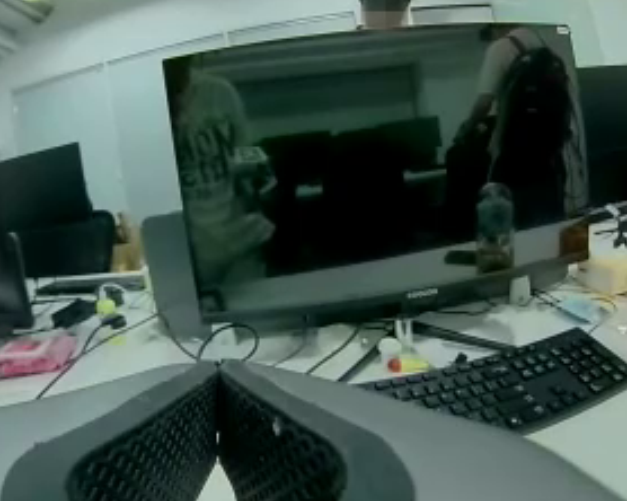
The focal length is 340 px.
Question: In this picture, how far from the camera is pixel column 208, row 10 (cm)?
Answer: 250.5 cm

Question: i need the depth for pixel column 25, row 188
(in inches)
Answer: 29.2 in

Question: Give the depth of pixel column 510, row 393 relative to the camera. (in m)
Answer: 0.380 m

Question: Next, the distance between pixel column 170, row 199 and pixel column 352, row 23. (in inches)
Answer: 91.7 in

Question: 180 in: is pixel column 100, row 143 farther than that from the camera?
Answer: no

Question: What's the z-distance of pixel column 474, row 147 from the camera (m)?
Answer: 0.451 m

